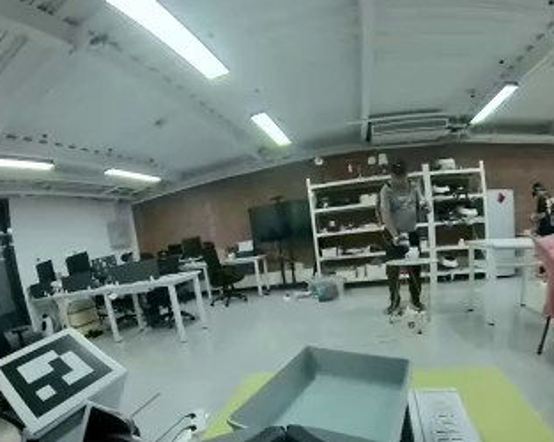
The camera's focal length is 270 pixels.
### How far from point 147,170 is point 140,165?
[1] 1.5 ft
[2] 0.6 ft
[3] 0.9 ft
2

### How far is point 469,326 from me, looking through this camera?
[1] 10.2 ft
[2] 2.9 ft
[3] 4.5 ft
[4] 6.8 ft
4

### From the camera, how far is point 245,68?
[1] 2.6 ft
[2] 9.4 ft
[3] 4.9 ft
2

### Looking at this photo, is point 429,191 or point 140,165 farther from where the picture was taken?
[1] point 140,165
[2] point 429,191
1

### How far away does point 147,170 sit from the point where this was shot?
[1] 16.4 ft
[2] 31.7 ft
1

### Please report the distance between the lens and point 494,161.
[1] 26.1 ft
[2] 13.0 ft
2

